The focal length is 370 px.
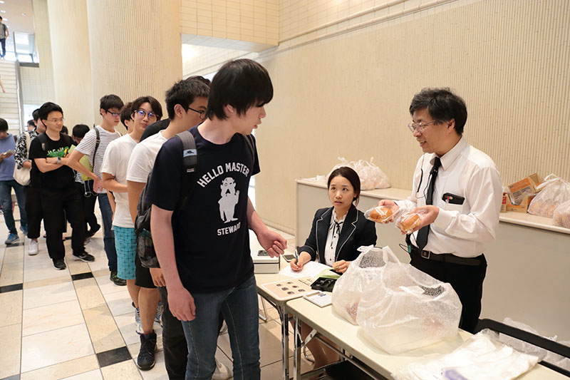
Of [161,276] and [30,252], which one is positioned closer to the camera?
[161,276]

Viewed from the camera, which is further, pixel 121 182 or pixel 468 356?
pixel 121 182

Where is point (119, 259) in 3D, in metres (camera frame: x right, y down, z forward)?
(-1.14, 0.48, 2.53)

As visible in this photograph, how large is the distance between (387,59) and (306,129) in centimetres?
167

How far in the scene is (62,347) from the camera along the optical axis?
2705mm

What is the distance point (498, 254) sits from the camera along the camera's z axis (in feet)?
8.61

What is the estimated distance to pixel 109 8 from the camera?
455 centimetres

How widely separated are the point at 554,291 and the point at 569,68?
65.1 inches

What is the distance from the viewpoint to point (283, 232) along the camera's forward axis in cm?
605

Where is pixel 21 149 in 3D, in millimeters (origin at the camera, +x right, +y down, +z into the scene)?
(-3247, -501, 4531)

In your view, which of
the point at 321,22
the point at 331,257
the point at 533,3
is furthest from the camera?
the point at 321,22

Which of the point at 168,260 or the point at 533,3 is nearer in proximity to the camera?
the point at 168,260

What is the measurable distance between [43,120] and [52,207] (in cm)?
94

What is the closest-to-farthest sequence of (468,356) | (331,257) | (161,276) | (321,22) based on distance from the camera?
(468,356)
(161,276)
(331,257)
(321,22)

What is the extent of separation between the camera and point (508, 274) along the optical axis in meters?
2.57

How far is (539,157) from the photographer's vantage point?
9.70 ft

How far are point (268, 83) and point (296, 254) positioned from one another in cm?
140

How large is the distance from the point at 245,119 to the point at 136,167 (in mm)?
868

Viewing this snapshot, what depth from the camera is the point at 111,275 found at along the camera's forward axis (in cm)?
395

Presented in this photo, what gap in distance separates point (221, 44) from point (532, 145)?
4552 mm

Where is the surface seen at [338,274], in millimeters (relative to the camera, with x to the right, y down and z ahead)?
(296, 469, 2051)

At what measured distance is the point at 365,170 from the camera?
13.0 ft

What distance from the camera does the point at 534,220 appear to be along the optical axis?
2.51m
